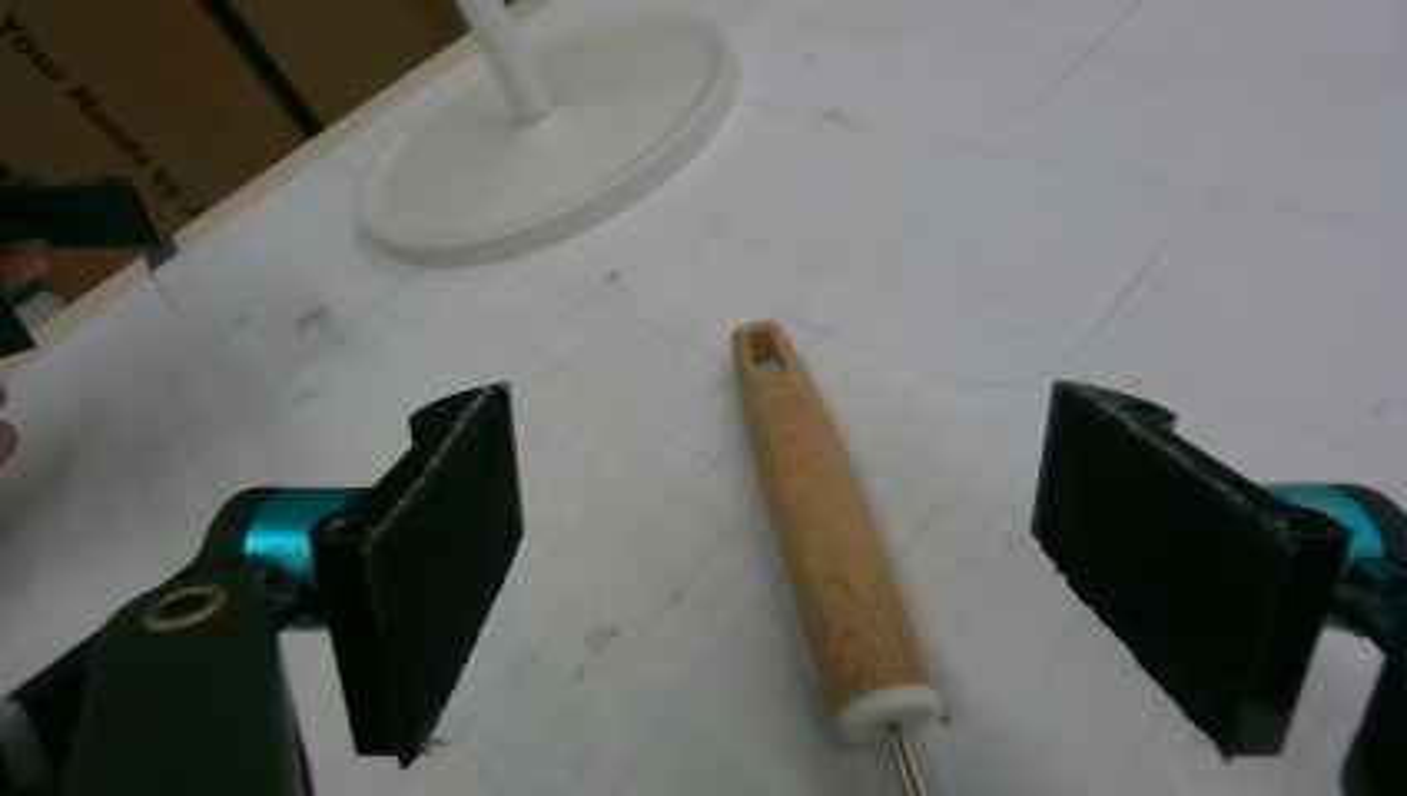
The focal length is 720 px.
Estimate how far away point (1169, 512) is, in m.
0.077
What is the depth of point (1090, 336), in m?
0.195
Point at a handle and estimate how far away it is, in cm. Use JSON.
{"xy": [824, 532], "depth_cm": 16.1}
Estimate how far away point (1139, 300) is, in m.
0.198
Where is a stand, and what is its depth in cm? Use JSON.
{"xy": [555, 127], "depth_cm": 36.2}
